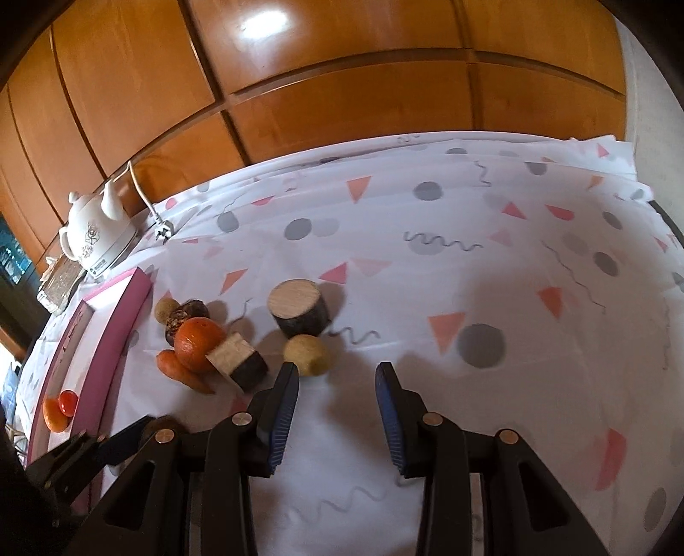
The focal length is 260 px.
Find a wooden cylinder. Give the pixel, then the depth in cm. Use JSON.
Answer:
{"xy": [299, 312], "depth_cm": 15.6}

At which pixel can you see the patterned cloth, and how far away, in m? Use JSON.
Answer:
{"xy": [535, 300], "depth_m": 0.141}

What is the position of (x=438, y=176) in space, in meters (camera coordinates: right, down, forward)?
(0.105, -0.125, 0.234)

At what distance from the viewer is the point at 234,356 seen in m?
0.14

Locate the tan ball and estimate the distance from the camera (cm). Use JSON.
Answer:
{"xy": [308, 355], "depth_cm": 14.2}

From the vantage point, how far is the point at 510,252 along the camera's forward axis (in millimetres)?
174

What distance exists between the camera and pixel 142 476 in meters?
0.04

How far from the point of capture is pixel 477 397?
0.12 m

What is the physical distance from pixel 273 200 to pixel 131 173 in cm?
29.2

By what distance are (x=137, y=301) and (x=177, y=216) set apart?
9.46 inches

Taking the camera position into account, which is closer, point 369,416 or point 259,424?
point 259,424

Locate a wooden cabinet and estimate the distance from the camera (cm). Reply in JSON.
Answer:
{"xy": [342, 86], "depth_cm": 28.7}

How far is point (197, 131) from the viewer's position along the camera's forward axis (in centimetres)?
34.1

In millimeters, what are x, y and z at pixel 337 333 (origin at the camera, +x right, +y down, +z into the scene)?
(1, 22, 168)

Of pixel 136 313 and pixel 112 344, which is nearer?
pixel 112 344

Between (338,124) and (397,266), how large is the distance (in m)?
0.28

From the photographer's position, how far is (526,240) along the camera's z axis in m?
0.18

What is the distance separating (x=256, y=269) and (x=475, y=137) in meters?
0.36

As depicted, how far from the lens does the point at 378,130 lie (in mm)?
334

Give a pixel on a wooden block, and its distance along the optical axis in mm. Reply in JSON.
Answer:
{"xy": [237, 357], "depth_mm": 139}

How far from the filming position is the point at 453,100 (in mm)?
276
